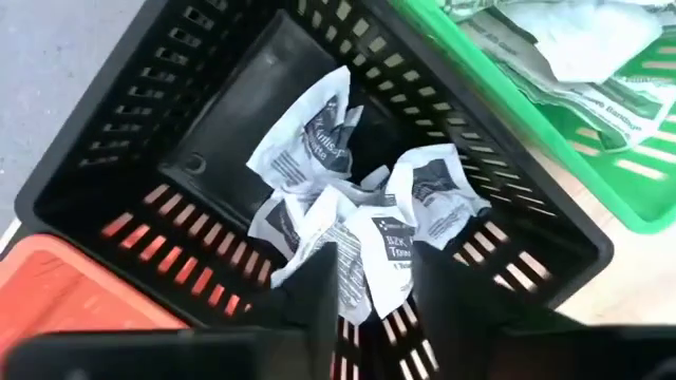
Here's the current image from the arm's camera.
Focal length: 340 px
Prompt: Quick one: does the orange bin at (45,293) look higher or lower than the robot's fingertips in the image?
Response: lower

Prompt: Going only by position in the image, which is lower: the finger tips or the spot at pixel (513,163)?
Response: the finger tips

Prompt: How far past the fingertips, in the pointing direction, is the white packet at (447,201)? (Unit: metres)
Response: 0.042 metres

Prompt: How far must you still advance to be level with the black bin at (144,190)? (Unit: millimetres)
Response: 26 millimetres

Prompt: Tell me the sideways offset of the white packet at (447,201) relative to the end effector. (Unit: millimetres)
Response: right by 36 millimetres

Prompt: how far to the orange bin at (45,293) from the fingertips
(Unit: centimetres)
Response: 12.9 centimetres

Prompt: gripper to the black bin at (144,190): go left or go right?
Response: left

